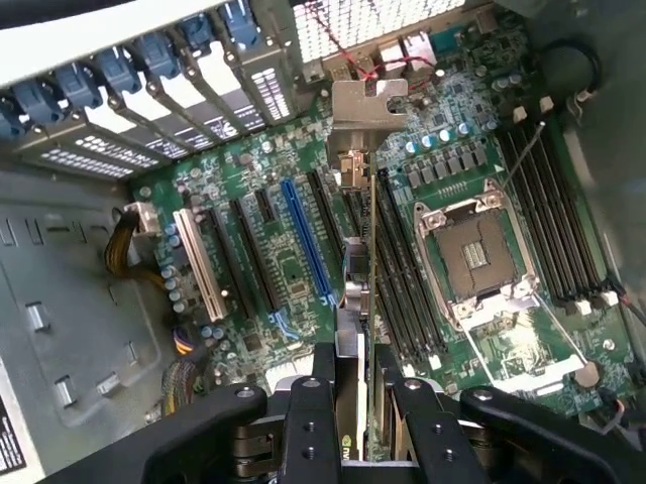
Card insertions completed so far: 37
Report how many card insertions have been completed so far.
37 card insertions
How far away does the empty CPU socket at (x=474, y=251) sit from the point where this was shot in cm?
29.7 centimeters from the camera.
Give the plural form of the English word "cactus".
Cacti or cactuses
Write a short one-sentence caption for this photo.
A robotic gripper works above a green motherboard inside an open computer case.
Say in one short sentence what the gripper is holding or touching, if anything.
The gripper is holding an expansion card with a metal bracket.
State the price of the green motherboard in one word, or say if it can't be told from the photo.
Unknown
